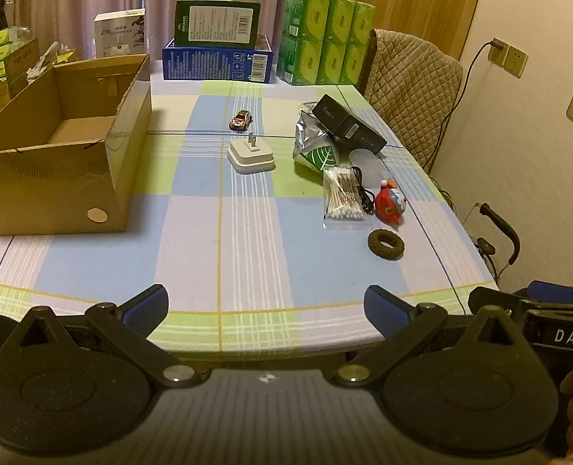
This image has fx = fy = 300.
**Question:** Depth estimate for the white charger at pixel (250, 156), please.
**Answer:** 0.431m

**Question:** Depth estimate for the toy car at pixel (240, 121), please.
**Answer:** 0.523m

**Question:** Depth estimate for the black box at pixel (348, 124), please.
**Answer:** 0.455m

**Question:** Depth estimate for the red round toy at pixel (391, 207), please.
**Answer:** 0.395m

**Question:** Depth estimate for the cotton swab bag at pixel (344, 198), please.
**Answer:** 0.401m

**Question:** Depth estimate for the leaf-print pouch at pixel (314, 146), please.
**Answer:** 0.455m

